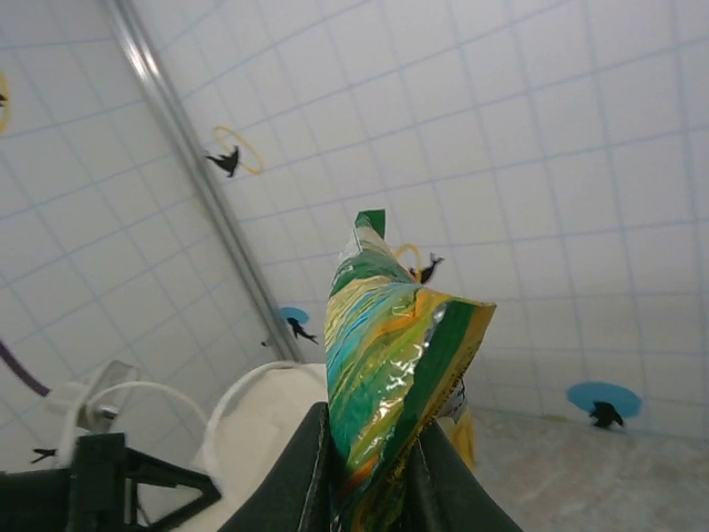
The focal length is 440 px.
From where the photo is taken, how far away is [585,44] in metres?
0.403

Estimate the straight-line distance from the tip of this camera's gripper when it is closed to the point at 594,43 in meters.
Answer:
0.445

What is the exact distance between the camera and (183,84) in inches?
27.35

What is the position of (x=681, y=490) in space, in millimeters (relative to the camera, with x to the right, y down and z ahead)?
(353, 245, 469)

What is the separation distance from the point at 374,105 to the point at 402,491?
525 mm

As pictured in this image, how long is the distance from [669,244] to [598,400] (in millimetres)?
247

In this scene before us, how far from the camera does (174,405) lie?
0.716 meters

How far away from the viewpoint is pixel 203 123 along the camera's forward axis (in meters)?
0.714

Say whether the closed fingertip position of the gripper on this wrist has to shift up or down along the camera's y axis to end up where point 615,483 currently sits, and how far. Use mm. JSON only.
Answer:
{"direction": "down", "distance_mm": 219}

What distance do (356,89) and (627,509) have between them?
57.9cm

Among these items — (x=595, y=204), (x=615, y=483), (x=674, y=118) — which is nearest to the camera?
(x=674, y=118)

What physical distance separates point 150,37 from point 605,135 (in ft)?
2.204

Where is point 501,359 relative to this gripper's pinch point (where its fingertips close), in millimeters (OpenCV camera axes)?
(208, 102, 543)

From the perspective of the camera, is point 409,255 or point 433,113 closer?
point 433,113

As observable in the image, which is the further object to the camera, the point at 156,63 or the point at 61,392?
the point at 156,63

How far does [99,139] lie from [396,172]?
0.450 metres

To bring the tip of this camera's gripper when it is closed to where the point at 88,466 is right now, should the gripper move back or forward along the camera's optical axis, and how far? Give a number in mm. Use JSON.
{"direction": "forward", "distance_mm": 162}

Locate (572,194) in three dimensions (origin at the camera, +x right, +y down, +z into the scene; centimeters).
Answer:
(23.4, -7.9, 47.3)

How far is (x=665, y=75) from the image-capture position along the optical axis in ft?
1.259

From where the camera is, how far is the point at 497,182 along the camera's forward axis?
0.510 m

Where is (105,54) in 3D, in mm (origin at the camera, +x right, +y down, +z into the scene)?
(-388, -325, 657)

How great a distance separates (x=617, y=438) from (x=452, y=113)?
0.458 metres

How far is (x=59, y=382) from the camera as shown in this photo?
23.16 inches

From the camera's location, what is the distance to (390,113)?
538 millimetres

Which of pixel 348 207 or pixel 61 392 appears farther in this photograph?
pixel 348 207

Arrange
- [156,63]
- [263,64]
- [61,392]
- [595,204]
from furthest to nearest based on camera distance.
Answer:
[156,63]
[263,64]
[595,204]
[61,392]

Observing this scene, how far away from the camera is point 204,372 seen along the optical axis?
763 mm
